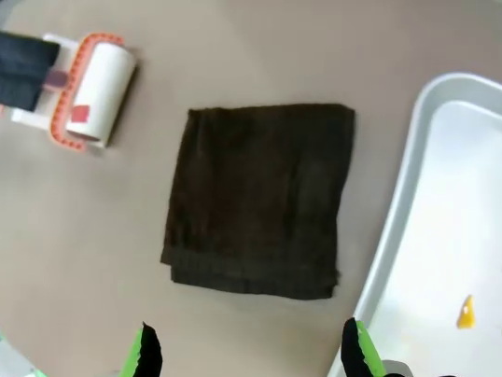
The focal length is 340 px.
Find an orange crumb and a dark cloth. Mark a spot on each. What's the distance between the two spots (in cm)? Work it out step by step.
Orange crumb: pixel (467, 313), depth ≈ 22.5 cm
Dark cloth: pixel (260, 196), depth ≈ 28.8 cm
Gap across the image ≈ 19.2 cm
Depth gap = 28.8 − 22.5 = 6.3 cm
Straight-line distance = √(gap across the image² + depth gap²) = √(19.2² + 6.3²) = 20.2 cm
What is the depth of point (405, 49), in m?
0.252
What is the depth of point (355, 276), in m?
0.263
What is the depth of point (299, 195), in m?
0.274
